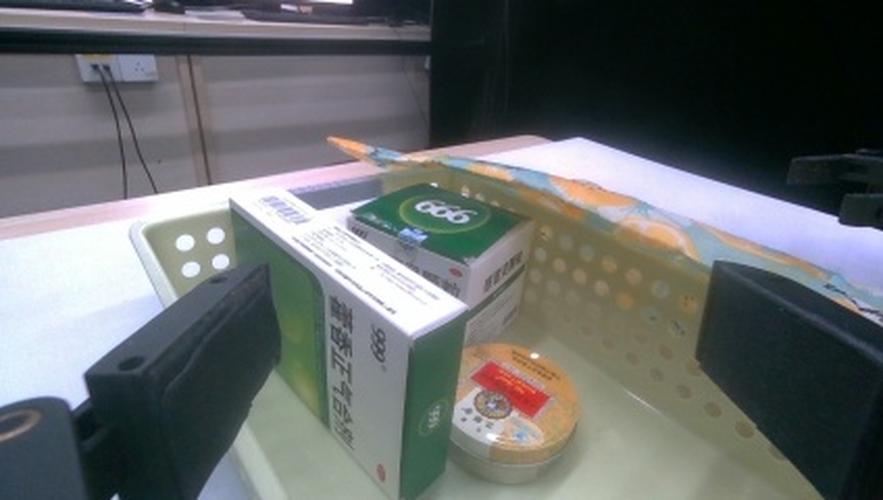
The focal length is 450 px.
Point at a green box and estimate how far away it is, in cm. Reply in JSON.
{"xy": [444, 236], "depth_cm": 24.2}
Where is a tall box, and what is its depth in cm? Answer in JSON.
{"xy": [342, 334], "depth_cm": 17.9}
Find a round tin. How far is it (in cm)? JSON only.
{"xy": [515, 407], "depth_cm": 21.3}
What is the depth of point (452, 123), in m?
1.578
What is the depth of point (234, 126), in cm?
147.4
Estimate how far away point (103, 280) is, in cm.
31.5
